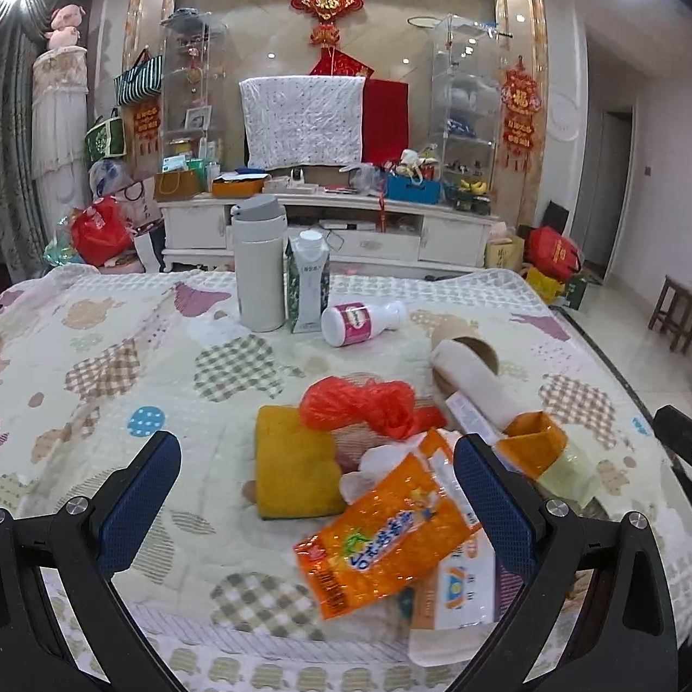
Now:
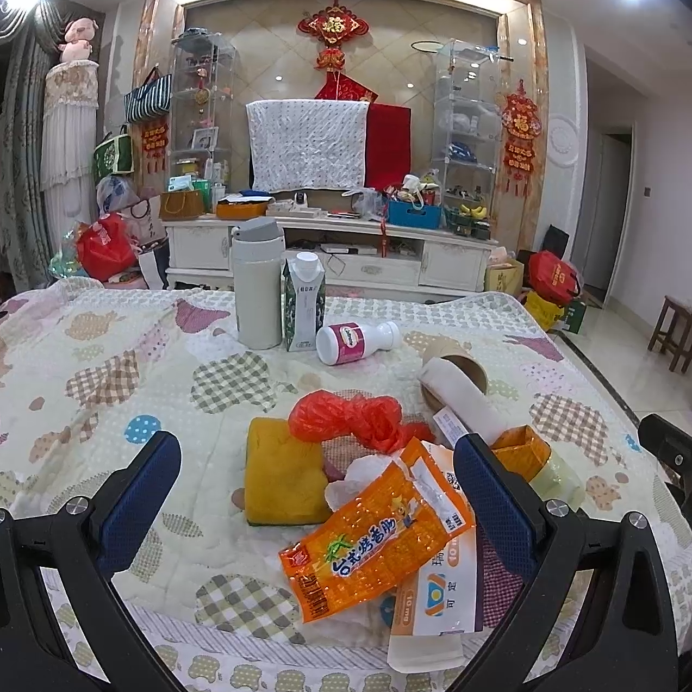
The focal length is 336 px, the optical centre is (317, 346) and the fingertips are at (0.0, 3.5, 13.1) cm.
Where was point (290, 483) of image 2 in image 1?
[303, 474]
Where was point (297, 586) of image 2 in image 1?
[314, 582]
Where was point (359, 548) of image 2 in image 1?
[376, 542]
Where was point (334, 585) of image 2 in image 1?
[352, 580]
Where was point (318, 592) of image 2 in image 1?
[336, 588]
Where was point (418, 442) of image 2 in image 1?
[436, 432]
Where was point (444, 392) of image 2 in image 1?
[457, 376]
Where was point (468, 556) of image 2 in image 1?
[486, 548]
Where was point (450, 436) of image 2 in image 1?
[464, 421]
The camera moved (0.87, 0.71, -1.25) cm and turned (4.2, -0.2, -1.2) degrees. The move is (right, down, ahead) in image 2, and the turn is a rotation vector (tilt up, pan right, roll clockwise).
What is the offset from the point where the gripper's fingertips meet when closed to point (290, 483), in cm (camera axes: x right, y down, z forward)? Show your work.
In image 1: (303, 474)
Lens distortion: too large to triangulate
Depth ~ 23.5 cm
Right of the camera ~ -2.0 cm
Down from the camera ~ 10.2 cm
Offset = (right, down, depth) - fingertips = (-2.0, 10.2, 23.5) - (0.0, 3.5, 13.1) = (-2.0, 6.7, 10.4) cm
Is that point where the fingertips would close? no
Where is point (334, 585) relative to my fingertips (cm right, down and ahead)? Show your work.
In image 1: (352, 580)
Lens distortion: significant, but it mostly cancels in the depth
Corrected for the turn = (352, 580) rotated by (-4.2, 0.2, 1.2) degrees = (350, 619)
Disparity in y = 619 - 585 = 34 px
Pixels from centre = 619 - 346 = 273 px
Depth = (focal length * move down - pixels from centre * move ahead) / disparity = (336 * 0.71 - 273 * (-1.25)) / 34 = (238.56 - (-341.25)) / 34 = 579.81 / 34 = 17.1 cm
Right of the camera ~ 1.1 cm
Down from the camera ~ 14.9 cm
Offset = (right, down, depth) - fingertips = (1.1, 14.9, 17.1) - (0.0, 3.5, 13.1) = (1.1, 11.4, 4.0) cm
Is that point where the fingertips would close? no
